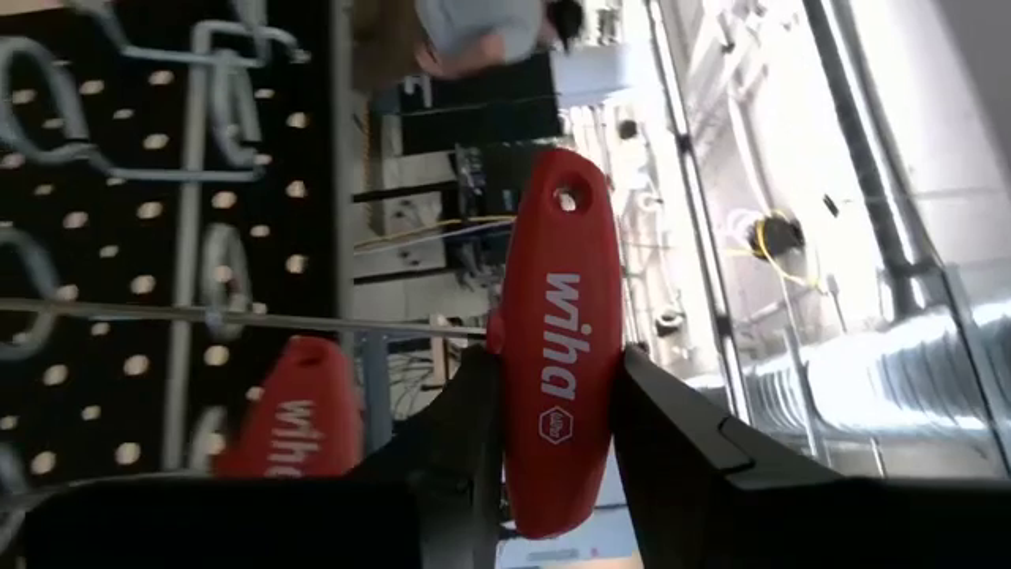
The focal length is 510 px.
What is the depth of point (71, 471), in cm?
15.1
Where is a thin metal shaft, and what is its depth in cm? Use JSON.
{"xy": [92, 310], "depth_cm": 16.3}
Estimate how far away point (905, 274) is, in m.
2.254
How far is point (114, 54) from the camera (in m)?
0.187
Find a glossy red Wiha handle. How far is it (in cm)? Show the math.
Location: (556, 323)
Edge pixels: (555, 150), (555, 535)
Size in pixels = 535 - 150 = 385 px
Physical size ≈ 7.3 cm
Distance from the camera = focal length × physical size / size in pixels = 510 × 7.3 / 385 = 9.7 cm
